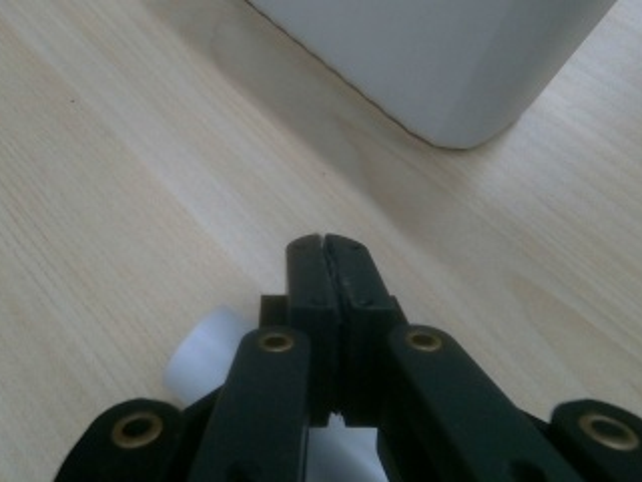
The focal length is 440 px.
Q1. As seen in the photo, which lies farther from the camera: the tube at pixel <205, 352> or point <618, 123>?
A1. point <618, 123>

Q2. Would you say point <328, 378> sits under 3 cm away from the camera? (Y/N)
A2. N

Q3. Find the distance between point <506, 362> and the camera. (in centimetres) Just the number.
A3. 13.8

